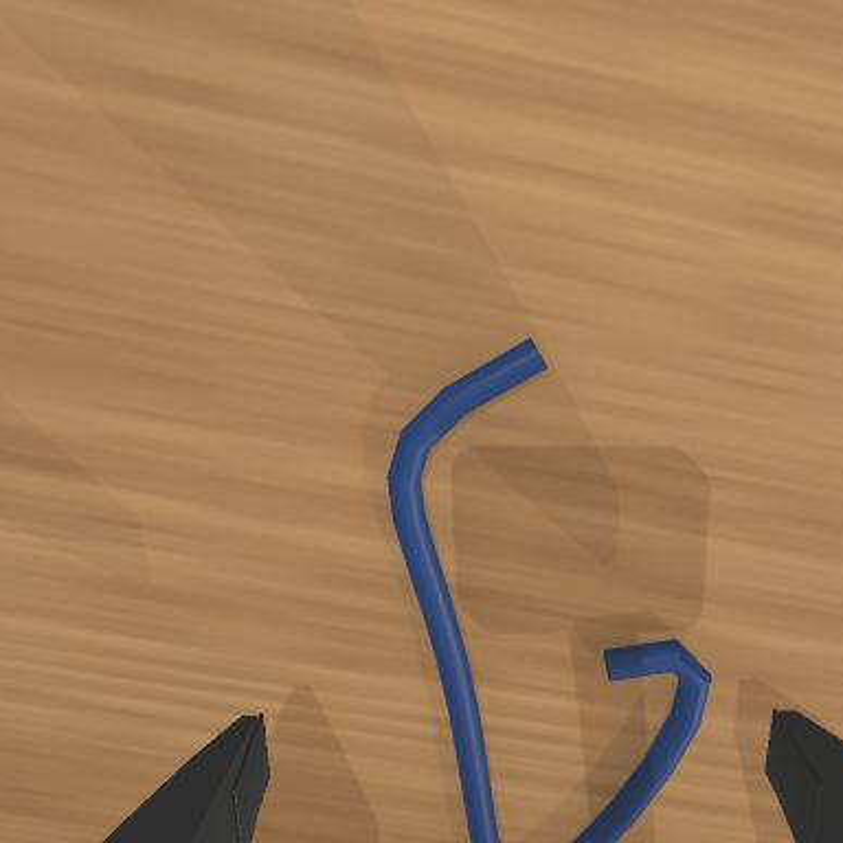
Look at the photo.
**Question:** Horizontal and vertical move so the jaws point at the spot at (697, 286)?
1. left by 3 centimetres; down by 8 centimetres
2. left by 3 centimetres; up by 8 centimetres
3. right by 3 centimetres; down by 8 centimetres
4. right by 3 centimetres; up by 8 centimetres
**Answer:** 4. right by 3 centimetres; up by 8 centimetres

**Question:** If the hand keeps moving straight where it points, how far until the fingertips are level with the spot at (372, 273)?
1. 5 centimetres
2. 3 centimetres
3. 1 centimetre
**Answer:** 2. 3 centimetres

**Question:** gripper to the spot at (372, 273): go left or go right?
1. left
2. right
**Answer:** 1. left

**Question:** How far must the end effector move forward until its tips are level with the spot at (697, 286)? A rough figure will do.
**Answer:** 3 centimetres

